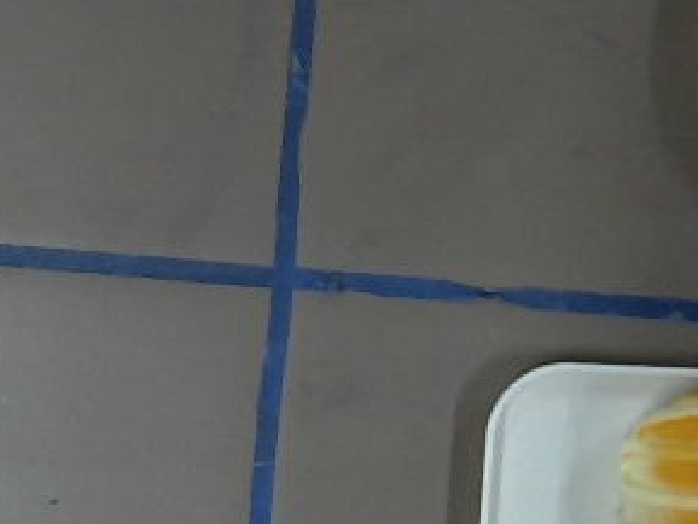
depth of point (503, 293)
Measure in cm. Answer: 50 cm
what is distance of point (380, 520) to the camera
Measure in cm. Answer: 50 cm
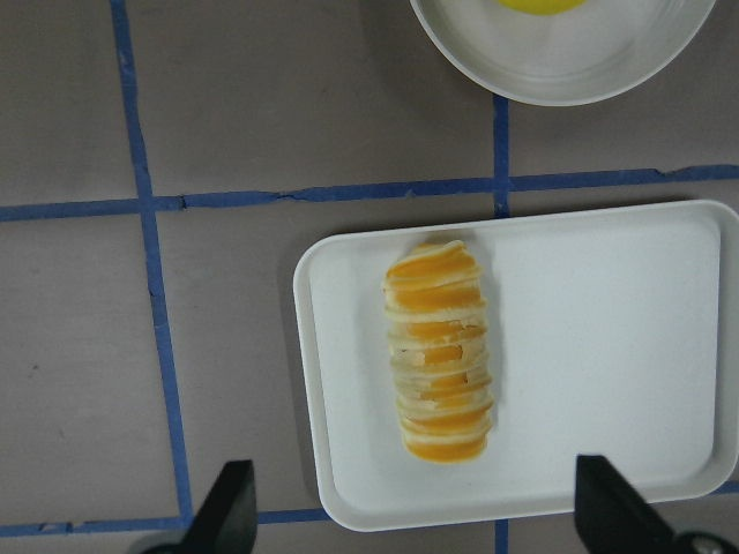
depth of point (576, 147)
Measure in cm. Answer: 35 cm
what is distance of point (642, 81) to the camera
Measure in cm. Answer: 32 cm
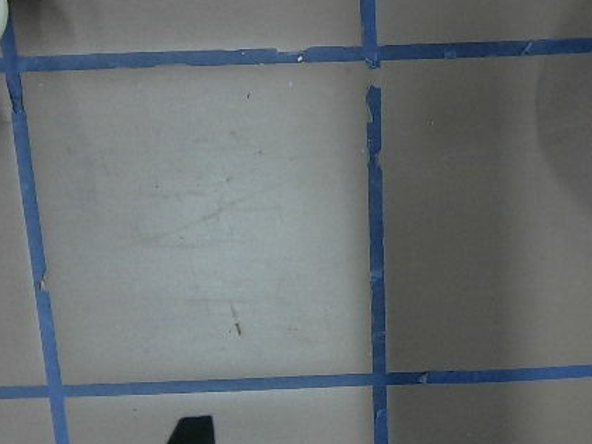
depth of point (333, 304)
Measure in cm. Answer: 48 cm
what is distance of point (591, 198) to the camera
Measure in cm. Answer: 44 cm
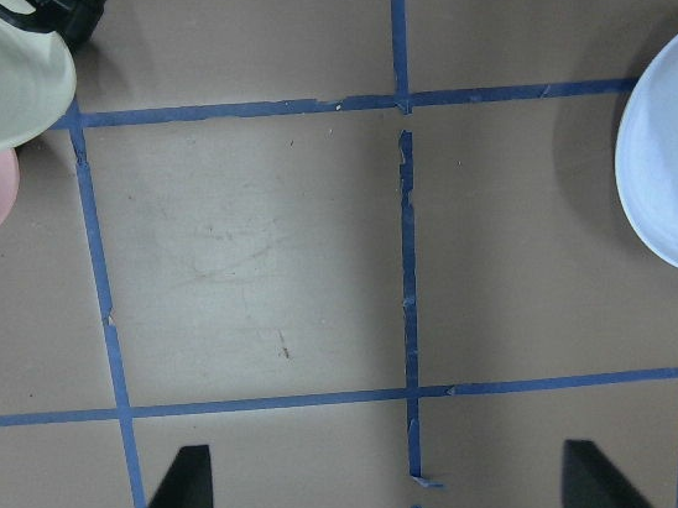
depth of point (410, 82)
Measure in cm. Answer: 41 cm
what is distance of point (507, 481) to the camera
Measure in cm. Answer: 51 cm
